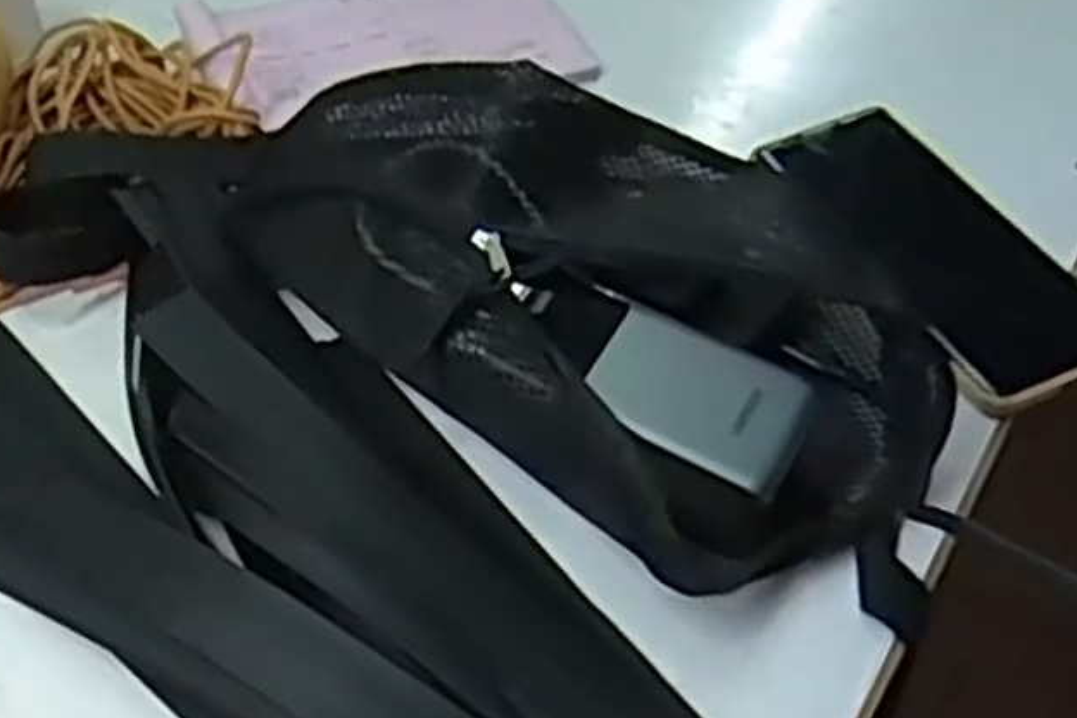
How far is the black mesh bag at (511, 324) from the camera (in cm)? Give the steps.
Endpoints: (263, 136), (915, 636)
Real span ≈ 32.5 cm
Span in the image = √((915 − 263)² + (636 − 136)²) = 822 px
Focal length ≈ 1280 px
Distance from the camera = focal length × real span ÷ span in the image = 1280 × 32.5 ÷ 822 = 50.6 cm
